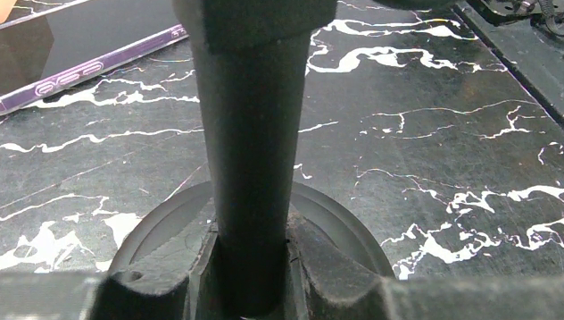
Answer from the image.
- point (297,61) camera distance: 6 cm.
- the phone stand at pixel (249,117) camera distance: 6 cm.
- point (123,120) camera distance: 21 cm.
